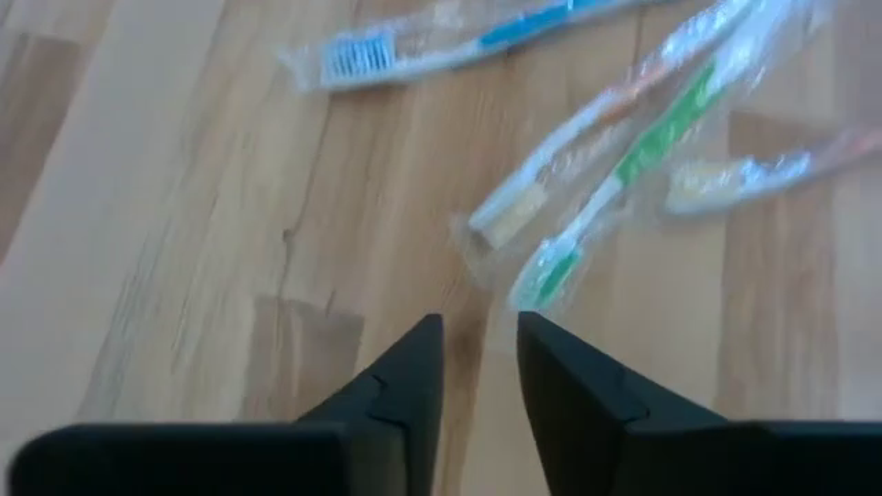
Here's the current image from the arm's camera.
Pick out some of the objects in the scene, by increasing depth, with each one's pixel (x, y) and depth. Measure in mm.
1. green toothbrush: [542, 280]; 164 mm
2. blue toothbrush: [347, 61]; 172 mm

